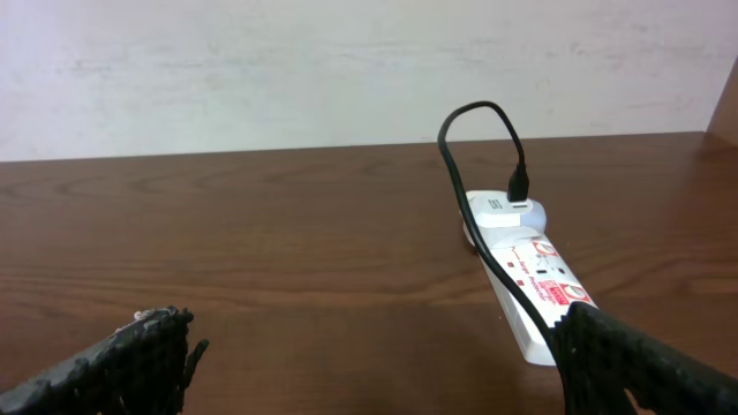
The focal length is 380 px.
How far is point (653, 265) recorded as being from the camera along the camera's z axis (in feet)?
1.144

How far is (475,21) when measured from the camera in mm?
519

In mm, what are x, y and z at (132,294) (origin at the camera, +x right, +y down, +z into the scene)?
(-219, 83, 348)

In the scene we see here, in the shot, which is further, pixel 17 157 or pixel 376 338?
pixel 17 157

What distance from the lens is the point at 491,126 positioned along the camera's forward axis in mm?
600

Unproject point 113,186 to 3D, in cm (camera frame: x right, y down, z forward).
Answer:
(-36.4, -2.9, 53.7)

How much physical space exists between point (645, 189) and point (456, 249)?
276 mm

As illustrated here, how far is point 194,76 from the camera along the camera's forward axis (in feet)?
1.834

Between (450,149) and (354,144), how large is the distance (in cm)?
15.4

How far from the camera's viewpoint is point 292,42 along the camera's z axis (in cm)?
53.5

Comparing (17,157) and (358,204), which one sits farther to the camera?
(17,157)

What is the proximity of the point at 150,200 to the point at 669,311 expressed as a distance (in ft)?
1.900

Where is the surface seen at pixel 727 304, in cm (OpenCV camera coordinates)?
(29.8, 8.2, 30.6)

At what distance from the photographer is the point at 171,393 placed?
8.6cm

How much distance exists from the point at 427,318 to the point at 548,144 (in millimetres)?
411

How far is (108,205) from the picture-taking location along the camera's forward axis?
0.493 meters

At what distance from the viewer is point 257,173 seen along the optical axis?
0.553 meters

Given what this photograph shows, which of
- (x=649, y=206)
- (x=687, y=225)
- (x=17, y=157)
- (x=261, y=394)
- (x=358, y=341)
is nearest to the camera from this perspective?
(x=261, y=394)

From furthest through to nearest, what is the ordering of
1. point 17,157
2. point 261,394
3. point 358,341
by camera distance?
point 17,157 → point 358,341 → point 261,394

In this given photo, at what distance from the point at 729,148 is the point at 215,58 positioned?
76.6cm

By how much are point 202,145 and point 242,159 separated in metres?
0.082

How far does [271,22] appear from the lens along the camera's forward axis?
52.1cm

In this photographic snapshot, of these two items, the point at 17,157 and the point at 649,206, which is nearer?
the point at 649,206
